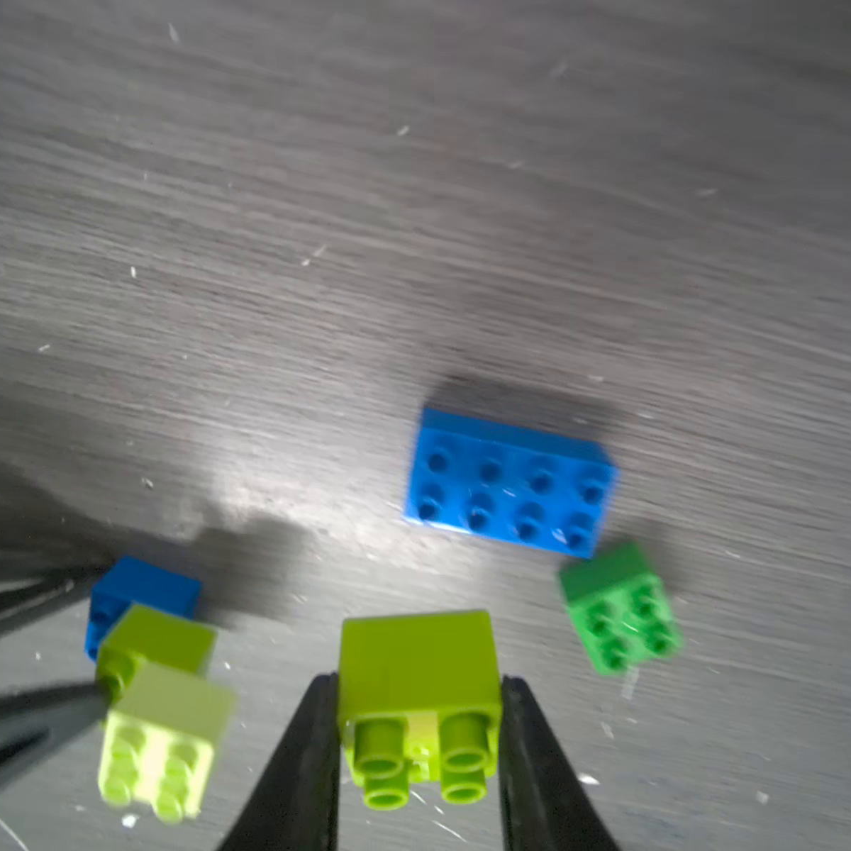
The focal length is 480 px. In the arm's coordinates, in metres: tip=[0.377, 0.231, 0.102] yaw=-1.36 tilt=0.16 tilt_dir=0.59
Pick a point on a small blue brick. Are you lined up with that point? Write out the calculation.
Small blue brick: pixel (506, 483)
Where the gripper would land: (439, 680)
Offset right in the image ≈ 0.018 m
Offset up in the image ≈ 0.016 m
Image right, in the arm's axes = (cos(yaw), sin(yaw)) = (cos(-1.36), sin(-1.36)) = (0.209, -0.978)
Image up, in the arm's axes = (-sin(yaw), cos(yaw)) = (0.978, 0.209)
Move = offset right × image right + offset up × image up = 0.018 × (0.209, -0.978) + 0.016 × (0.978, 0.209) = (0.019, -0.014) m
Target = tip + move = (0.377, 0.231) + (0.019, -0.014) = (0.396, 0.217) m
Distance to move = √(0.019² + (-0.014)²) = 0.024 m
Lined up (within 0.02 m)? 0.024 ≥ 0.02, so no
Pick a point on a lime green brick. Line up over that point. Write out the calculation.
Lime green brick: pixel (421, 704)
Where the gripper would land: (439, 680)
Offset right in the image ≈ -0.003 m
Offset up in the image ≈ -0.003 m
Image right, in the arm's axes = (cos(yaw), sin(yaw)) = (cos(-1.36), sin(-1.36)) = (0.209, -0.978)
Image up, in the arm's axes = (-sin(yaw), cos(yaw)) = (0.978, 0.209)
Move = offset right × image right + offset up × image up = -0.003 × (0.209, -0.978) + (-0.003) × (0.978, 0.209) = (-0.004, 0.002) m
Target = tip + move = (0.377, 0.231) + (-0.004, 0.002) = (0.373, 0.233) m
Distance to move = √((-0.004)² + 0.002²) = 0.004 m
Already lined up (within 0.02 m)? 0.004 < 0.02, so yes
